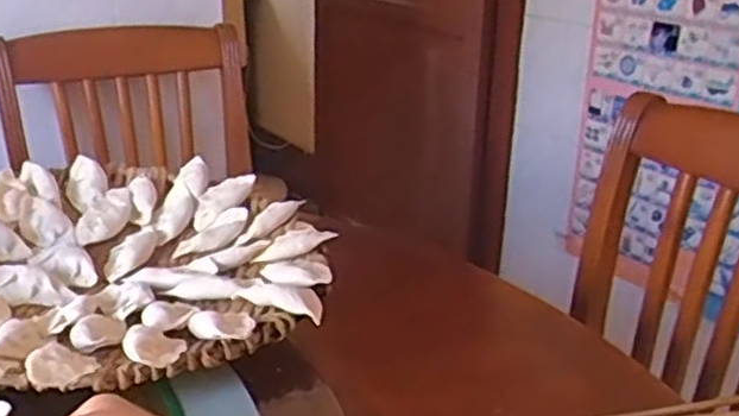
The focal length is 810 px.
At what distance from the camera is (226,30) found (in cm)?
143.7

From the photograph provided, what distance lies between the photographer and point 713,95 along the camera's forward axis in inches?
71.15

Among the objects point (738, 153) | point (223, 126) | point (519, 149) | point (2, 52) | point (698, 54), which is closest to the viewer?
point (738, 153)

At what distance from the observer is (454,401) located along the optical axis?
0.640 metres

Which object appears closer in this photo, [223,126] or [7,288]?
[7,288]

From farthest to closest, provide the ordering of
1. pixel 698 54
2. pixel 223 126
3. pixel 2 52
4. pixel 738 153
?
1. pixel 698 54
2. pixel 223 126
3. pixel 2 52
4. pixel 738 153

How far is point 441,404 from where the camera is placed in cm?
64.1

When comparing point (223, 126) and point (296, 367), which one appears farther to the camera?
point (223, 126)

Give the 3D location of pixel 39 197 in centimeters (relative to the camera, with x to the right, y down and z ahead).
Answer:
(-33.2, -1.0, 80.4)

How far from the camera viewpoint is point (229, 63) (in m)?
1.425

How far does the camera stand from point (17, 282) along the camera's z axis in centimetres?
68.5

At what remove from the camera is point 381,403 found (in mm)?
661

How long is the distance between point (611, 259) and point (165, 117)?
0.808 m

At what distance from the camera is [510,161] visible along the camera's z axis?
2271 mm

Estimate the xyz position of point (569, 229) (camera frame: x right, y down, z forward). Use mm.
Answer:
(530, 59, 2157)

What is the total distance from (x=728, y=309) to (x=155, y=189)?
76.5 cm

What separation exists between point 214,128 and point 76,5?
31.4 centimetres

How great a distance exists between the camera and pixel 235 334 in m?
0.569

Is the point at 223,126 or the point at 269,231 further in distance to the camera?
the point at 223,126

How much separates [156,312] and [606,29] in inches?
63.85

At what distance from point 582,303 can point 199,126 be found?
0.756 metres

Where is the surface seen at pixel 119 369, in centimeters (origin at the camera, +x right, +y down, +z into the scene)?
(-16.9, 10.9, 53.8)

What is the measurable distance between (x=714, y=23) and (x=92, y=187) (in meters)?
1.434
